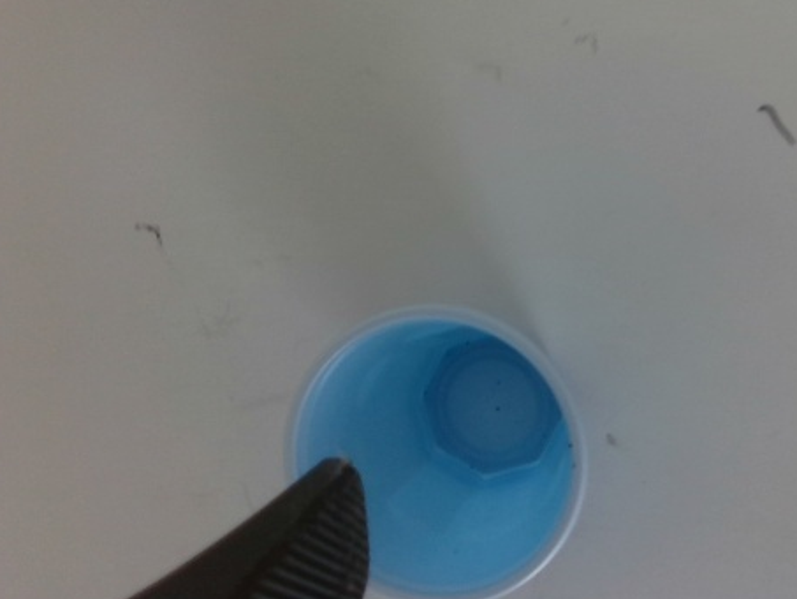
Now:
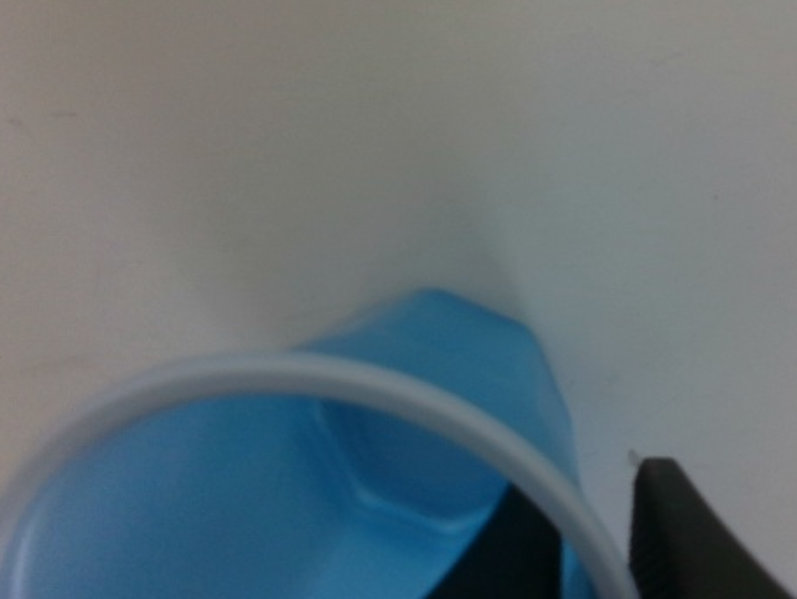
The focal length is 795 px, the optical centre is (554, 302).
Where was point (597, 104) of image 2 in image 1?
[593, 231]
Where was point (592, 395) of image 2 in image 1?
[598, 403]
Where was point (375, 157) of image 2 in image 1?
[468, 266]
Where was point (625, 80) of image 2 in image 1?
[608, 217]
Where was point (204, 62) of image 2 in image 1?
[373, 217]
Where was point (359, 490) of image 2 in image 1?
[459, 465]
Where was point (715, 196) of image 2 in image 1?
[663, 279]
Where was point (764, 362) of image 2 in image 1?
[701, 377]
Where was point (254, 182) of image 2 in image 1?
[398, 283]
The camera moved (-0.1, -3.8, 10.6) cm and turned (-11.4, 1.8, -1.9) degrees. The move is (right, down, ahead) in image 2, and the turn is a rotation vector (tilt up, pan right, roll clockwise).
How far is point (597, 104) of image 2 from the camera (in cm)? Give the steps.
Match in image 1: (593, 231)
Lens distortion: small
Without the rotation = (593, 231) rotated by (11.4, -1.8, 1.9) degrees = (574, 68)
Disparity in y = 68 - 104 = -36 px
Pixels from centre = 68 - 302 = -234 px
Depth = (focal length * move down - pixels from centre * move ahead) / disparity = (795 * (-3.8) - (-234) * 10.6) / (-36) = (-3021 - (-2480.4)) / (-36) = -540.6 / (-36) = 15.0 cm
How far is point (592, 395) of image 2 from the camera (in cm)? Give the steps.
Match in image 1: (598, 403)
Lens distortion: small
Without the rotation = (598, 403) rotated by (11.4, -1.8, 1.9) degrees = (572, 245)
Disparity in y = 245 - 395 = -150 px
Pixels from centre = 245 - 302 = -57 px
Depth = (focal length * move down - pixels from centre * move ahead) / disparity = (795 * (-3.8) - (-57) * 10.6) / (-150) = (-3021 - (-604.2)) / (-150) = -2416.8 / (-150) = 16.1 cm
